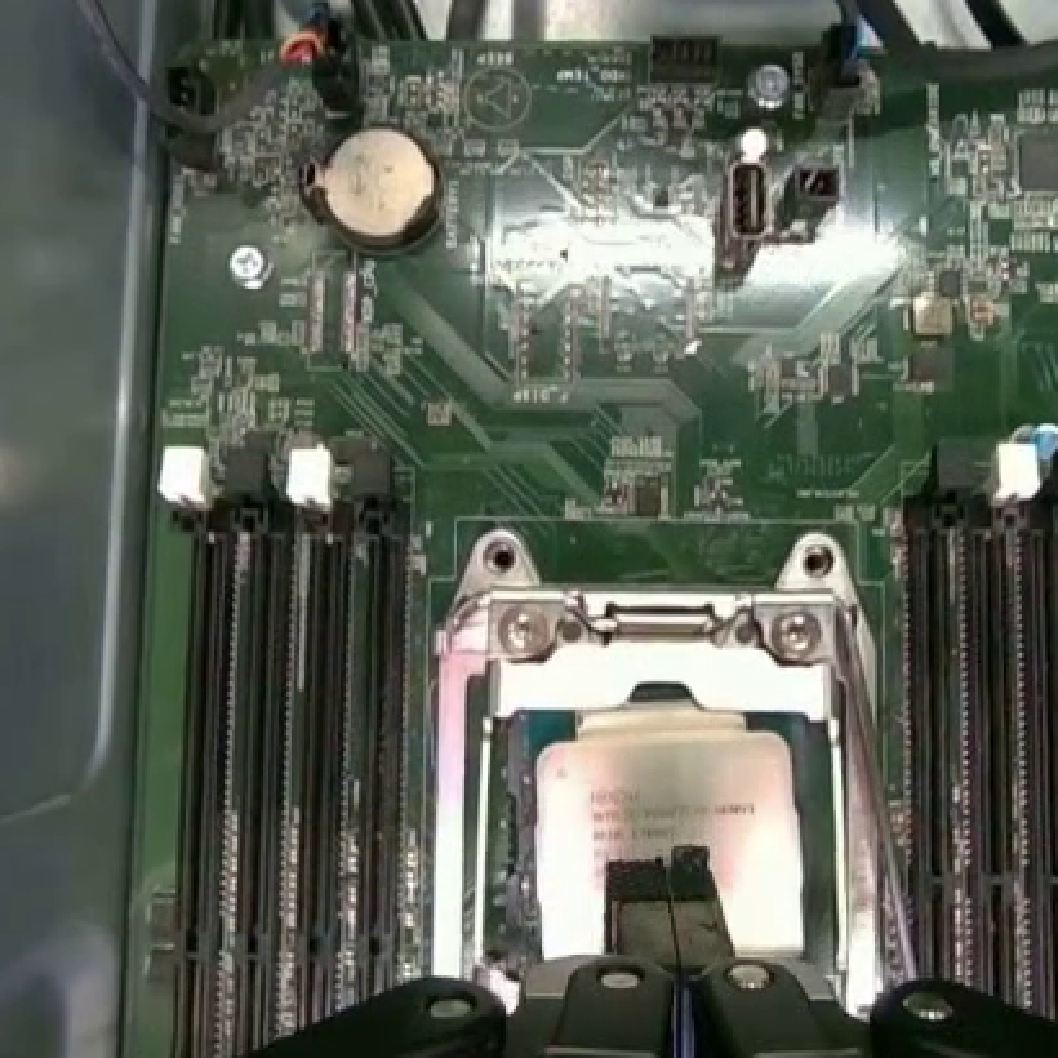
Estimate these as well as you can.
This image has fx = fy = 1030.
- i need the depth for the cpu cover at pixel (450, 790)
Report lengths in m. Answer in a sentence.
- In camera coordinates, the cpu cover at pixel (450, 790) has a depth of 0.174 metres.
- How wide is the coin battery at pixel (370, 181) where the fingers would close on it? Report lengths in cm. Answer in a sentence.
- Measured across, the coin battery at pixel (370, 181) comes to 2.2 centimetres.
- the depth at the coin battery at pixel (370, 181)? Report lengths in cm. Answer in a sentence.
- In camera coordinates, the coin battery at pixel (370, 181) has a depth of 18.1 centimetres.
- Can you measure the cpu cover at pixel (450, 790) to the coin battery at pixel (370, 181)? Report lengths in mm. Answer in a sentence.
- The straight-line distance between the cpu cover at pixel (450, 790) and the coin battery at pixel (370, 181) is 107 millimetres.
